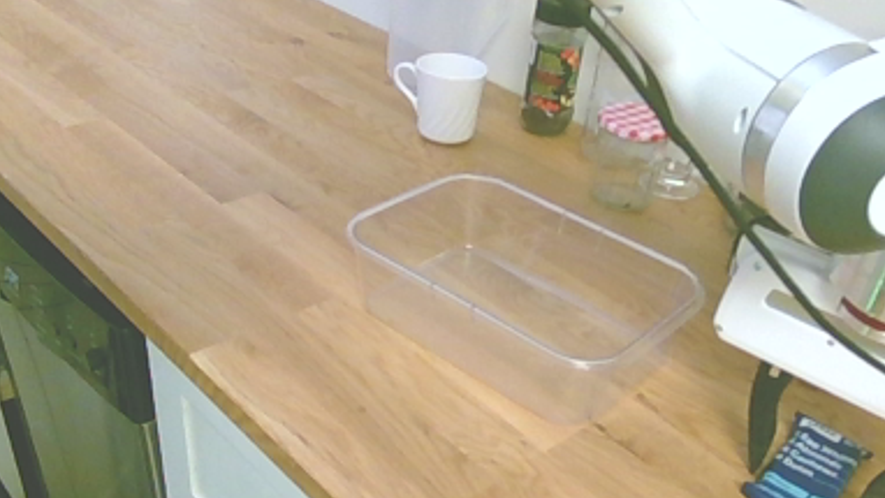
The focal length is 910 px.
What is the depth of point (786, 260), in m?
0.56
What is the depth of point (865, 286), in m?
0.51
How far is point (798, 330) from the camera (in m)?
0.58
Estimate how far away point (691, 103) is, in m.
0.49
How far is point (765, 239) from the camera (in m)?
0.58
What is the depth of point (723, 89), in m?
0.47
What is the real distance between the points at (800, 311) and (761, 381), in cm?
6.5
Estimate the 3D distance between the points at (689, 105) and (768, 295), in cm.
15.6
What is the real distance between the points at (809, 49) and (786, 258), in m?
0.16
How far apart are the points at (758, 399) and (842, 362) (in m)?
0.07
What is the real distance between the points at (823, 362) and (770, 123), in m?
0.20
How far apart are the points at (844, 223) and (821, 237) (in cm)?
1.4
